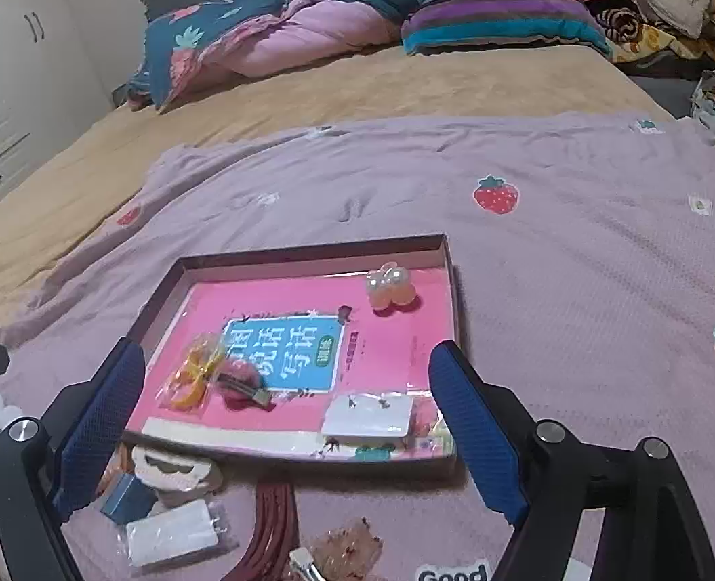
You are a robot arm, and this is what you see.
The picture puts pixel [463, 55] at a depth of 38.8 inches.
As the crow flies, pixel [298, 548] to pixel [116, 127] is 61.8 inches.
The distance between the lens and pixel [104, 222] is 26.8 inches.
The vector from pixel [188, 78] to pixel [104, 222] has a length of 30.8 inches.
Checking pixel [188, 78] against pixel [268, 223], the farther from the camera turns out to be pixel [188, 78].
Measured in 3D, the distance from pixel [268, 223] to pixel [463, 55] is 32.4 inches.
Out of pixel [116, 127] and pixel [298, 548], closest to the camera is pixel [298, 548].
The picture puts pixel [377, 502] at a depth of 10.2 inches.
